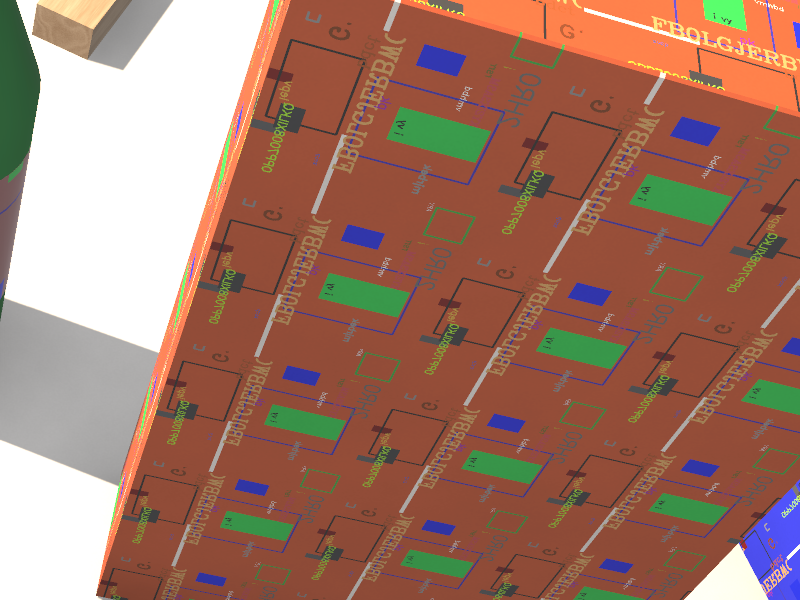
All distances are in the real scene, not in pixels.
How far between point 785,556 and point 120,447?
265 mm

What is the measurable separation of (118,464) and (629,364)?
0.23 m

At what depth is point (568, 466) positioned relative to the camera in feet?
1.46

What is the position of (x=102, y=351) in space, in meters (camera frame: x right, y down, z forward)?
(-0.116, 0.020, 0.587)

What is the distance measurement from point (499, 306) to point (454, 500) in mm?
94

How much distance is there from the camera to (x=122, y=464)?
0.56 m

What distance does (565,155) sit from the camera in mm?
349

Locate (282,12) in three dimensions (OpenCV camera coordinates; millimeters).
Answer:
(-26, -64, 332)

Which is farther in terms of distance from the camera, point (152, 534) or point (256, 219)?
point (152, 534)

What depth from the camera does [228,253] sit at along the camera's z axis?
38.2cm

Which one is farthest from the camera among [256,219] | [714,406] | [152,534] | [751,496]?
[152,534]

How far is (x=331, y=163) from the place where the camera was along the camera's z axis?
35.5 centimetres

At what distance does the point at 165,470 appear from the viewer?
1.508 ft

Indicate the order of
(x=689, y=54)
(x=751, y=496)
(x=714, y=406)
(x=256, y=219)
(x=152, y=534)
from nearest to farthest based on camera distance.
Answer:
(x=689, y=54) → (x=256, y=219) → (x=714, y=406) → (x=751, y=496) → (x=152, y=534)

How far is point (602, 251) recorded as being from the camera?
373 millimetres

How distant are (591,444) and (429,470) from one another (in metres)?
0.05

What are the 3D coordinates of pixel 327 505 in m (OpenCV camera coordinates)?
(-0.023, 0.064, 0.470)

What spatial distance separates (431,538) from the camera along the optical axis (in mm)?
481

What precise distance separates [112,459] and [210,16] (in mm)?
259

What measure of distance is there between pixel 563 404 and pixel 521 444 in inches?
0.91

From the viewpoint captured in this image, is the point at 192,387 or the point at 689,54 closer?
the point at 689,54

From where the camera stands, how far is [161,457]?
1.490 ft

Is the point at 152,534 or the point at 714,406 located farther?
the point at 152,534
